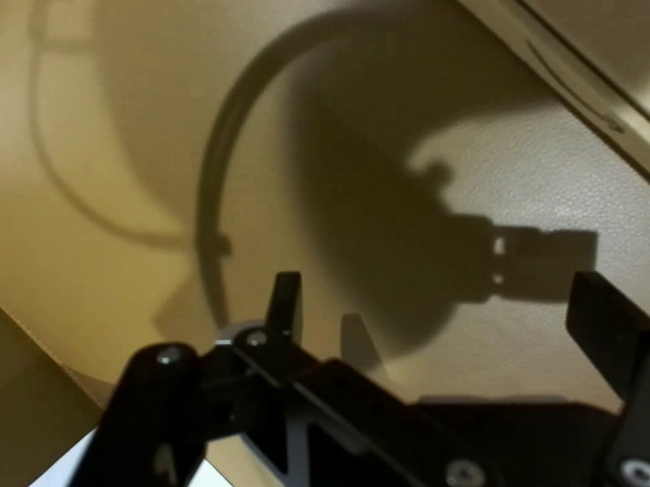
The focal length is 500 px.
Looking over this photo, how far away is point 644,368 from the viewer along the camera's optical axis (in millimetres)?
95

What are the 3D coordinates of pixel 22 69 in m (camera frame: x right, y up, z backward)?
(-0.159, 0.092, -0.270)

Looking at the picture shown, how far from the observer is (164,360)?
4.16 inches

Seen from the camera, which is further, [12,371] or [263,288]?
[12,371]

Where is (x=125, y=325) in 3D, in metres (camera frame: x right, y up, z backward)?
(-0.109, -0.045, -0.278)

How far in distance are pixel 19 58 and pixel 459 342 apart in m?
0.268

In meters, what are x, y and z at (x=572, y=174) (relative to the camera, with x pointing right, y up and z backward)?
(0.101, 0.028, -0.199)

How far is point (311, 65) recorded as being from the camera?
22.1cm

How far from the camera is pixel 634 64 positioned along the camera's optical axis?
151 mm

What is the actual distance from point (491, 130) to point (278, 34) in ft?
0.338

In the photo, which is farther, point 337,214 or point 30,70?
point 30,70

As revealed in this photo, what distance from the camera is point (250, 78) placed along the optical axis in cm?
23.1

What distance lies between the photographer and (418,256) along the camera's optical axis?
219 mm

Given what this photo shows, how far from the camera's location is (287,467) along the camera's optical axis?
0.334 feet

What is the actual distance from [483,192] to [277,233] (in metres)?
0.096

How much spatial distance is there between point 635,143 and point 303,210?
0.135 meters

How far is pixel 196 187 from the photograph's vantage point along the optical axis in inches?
9.74

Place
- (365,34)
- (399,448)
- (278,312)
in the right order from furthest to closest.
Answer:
1. (365,34)
2. (278,312)
3. (399,448)

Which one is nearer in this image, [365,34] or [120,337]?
[365,34]

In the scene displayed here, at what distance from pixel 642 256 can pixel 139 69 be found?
9.57 inches

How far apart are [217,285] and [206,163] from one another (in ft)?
0.200

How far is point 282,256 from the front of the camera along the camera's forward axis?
24.0cm

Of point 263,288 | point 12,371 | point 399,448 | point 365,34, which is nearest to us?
point 399,448
